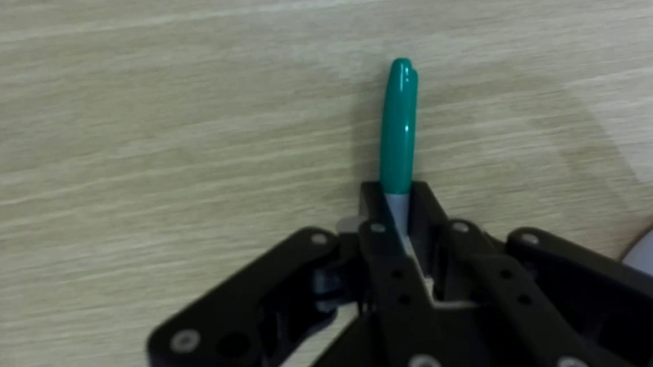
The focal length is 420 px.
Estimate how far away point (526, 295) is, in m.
0.090
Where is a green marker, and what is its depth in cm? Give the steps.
Position in the image: (398, 128)
Opposite edges: (381, 145), (413, 147)
Size in pixels = √((413 − 381)² + (147 − 145)²) = 32 px
Real size ≈ 1.2 cm
Depth = focal length × real size ÷ size in pixels = 420 × 1.2 ÷ 32 = 15.8 cm
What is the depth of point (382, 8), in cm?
15.9
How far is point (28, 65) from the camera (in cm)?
16.1
